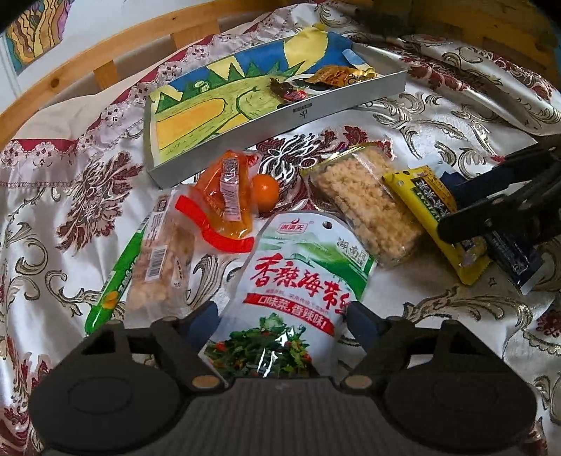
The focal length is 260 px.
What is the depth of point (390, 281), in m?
0.172
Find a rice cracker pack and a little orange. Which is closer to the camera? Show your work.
Rice cracker pack: pixel (365, 210), depth ≈ 18.9 cm
Little orange: pixel (265, 188), depth ≈ 22.0 cm
Compare the depths: 18.9 < 22.0
Closer to the camera: rice cracker pack
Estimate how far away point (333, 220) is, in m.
0.191
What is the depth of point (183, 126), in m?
0.338
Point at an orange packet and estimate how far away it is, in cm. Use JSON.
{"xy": [228, 193], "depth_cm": 20.3}
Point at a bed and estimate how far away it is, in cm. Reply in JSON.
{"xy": [438, 147], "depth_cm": 24.8}
